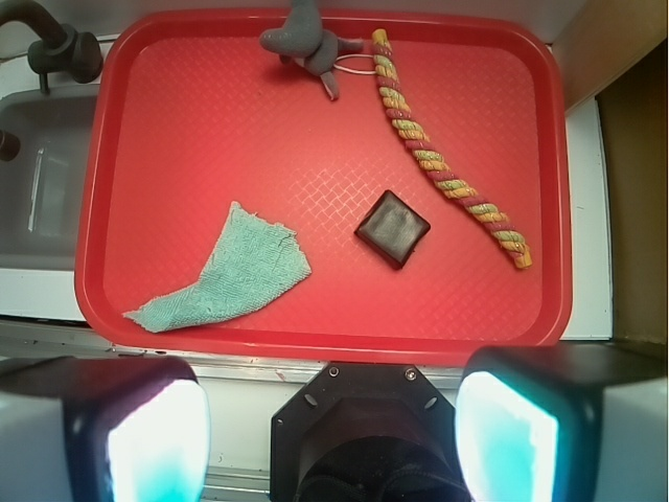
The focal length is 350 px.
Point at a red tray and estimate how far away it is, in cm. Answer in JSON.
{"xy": [187, 124], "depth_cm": 32.8}
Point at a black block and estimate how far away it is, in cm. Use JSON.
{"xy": [392, 228], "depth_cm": 29.6}
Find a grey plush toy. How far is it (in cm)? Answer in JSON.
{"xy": [304, 45], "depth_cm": 28.7}
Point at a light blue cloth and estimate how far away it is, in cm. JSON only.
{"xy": [225, 275], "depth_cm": 30.8}
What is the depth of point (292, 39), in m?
0.281
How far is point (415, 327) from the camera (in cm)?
30.4
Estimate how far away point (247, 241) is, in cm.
31.2
